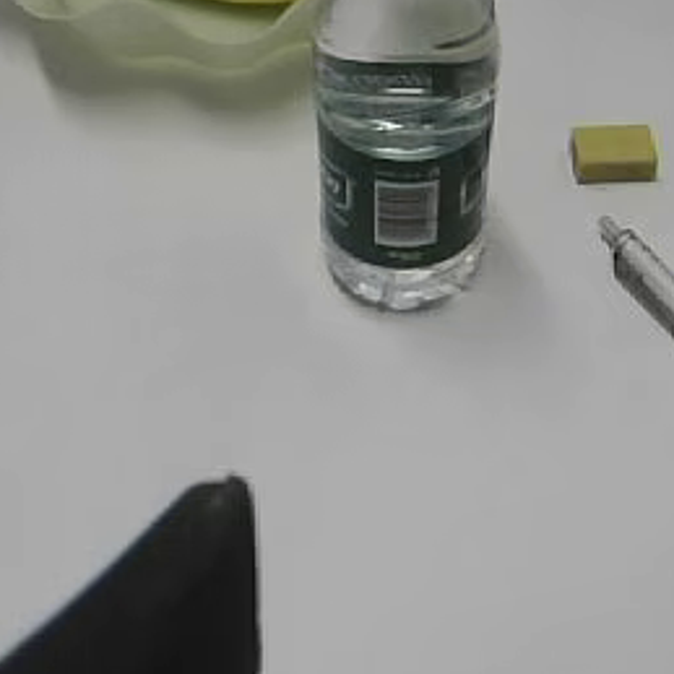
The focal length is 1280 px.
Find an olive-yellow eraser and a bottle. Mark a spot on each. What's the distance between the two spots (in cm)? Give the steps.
Olive-yellow eraser: at (607, 152), depth ≈ 49.9 cm
Bottle: at (404, 27), depth ≈ 36.8 cm
Gap in the image plane ≈ 7.9 cm
Depth gap = 49.9 − 36.8 = 13.1 cm
Total distance = √(gap in the image plane² + depth gap²) = √(7.9² + 13.1²) = 15.3 cm
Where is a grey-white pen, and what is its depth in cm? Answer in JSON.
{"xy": [644, 274], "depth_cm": 46.3}
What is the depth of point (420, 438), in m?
0.417
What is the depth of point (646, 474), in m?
0.411
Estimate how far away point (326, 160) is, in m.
0.414
